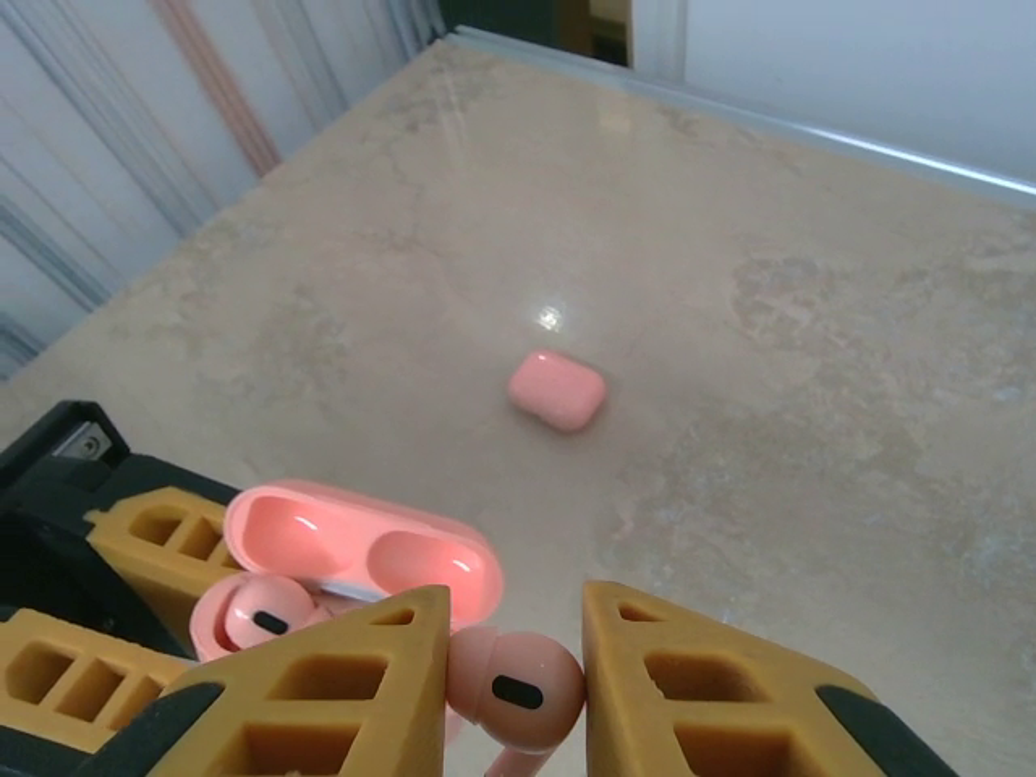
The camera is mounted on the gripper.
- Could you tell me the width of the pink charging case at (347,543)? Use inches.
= 0.9
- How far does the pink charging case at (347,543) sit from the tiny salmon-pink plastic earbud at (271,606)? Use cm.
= 1.9
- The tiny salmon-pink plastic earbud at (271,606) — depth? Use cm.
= 12.4
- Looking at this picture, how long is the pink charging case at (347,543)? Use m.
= 0.060
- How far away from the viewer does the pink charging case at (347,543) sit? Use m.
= 0.134
